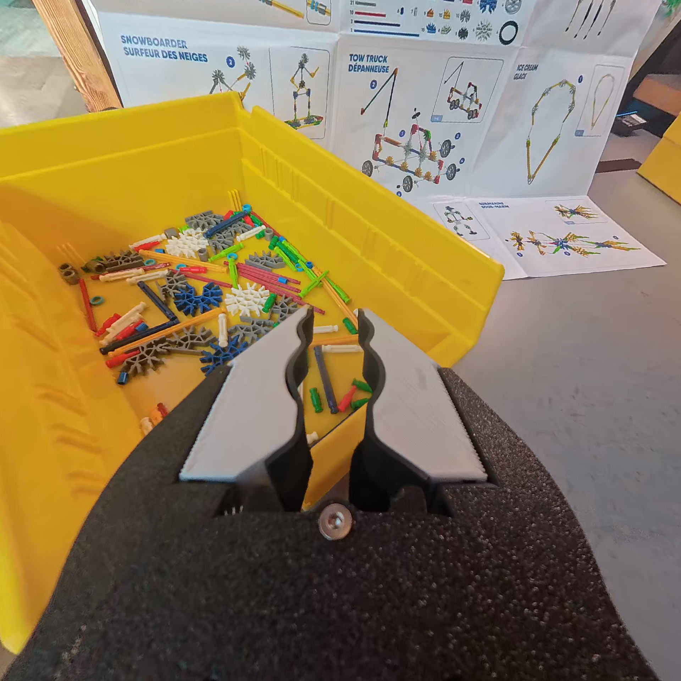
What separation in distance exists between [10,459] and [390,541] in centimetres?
11.5

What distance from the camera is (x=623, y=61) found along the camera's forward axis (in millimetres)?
333

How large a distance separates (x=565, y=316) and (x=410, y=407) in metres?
0.283

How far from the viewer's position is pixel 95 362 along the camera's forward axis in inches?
7.41

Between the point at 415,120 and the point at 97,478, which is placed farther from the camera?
the point at 415,120

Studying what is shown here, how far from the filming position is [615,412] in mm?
224

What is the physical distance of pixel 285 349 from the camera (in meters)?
0.103

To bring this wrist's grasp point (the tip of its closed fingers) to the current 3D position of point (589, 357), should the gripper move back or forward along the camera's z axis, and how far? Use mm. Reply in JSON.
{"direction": "forward", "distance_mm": 100}

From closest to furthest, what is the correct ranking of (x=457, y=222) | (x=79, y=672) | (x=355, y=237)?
(x=79, y=672)
(x=355, y=237)
(x=457, y=222)

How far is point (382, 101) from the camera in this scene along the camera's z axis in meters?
0.286

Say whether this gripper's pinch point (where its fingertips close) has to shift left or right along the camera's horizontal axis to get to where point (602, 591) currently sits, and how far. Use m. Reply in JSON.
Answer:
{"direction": "right", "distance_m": 0.043}

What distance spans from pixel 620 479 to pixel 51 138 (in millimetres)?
458

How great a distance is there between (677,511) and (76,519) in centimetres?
32.5

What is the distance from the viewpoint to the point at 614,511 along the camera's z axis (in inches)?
7.25

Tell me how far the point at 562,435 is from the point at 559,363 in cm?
6.6

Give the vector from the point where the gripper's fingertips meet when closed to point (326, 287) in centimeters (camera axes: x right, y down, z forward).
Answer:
(-1.3, -3.4, 10.9)

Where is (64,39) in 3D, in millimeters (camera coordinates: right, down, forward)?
(-1466, -1594, 1515)

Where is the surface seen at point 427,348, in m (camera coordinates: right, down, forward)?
(0.066, 0.006, 0.216)

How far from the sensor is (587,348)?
25.8cm

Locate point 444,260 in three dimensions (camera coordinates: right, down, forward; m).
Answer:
(0.064, -0.049, 0.174)

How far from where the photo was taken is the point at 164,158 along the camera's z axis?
0.247 m

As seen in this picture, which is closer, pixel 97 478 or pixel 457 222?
pixel 97 478

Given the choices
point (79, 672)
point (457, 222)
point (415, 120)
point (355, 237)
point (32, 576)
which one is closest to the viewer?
point (79, 672)

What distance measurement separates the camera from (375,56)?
0.257 meters

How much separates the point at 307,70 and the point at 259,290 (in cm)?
19.9

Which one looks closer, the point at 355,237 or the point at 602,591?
the point at 602,591

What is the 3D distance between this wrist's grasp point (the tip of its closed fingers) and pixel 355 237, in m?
0.096
